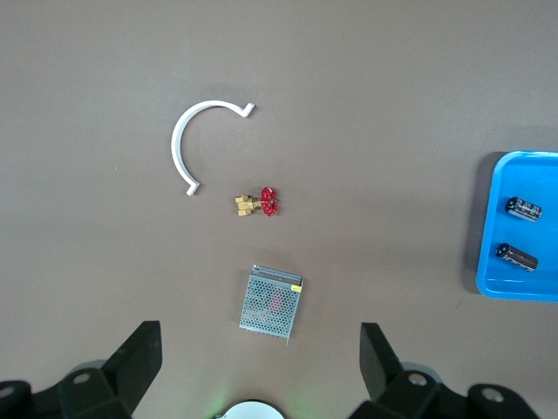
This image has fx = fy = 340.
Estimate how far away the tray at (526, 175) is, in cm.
60.8
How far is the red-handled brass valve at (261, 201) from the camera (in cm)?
61.5
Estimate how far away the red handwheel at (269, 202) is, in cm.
59.8
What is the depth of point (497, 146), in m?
0.586
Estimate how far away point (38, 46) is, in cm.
60.6
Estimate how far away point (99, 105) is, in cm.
61.9
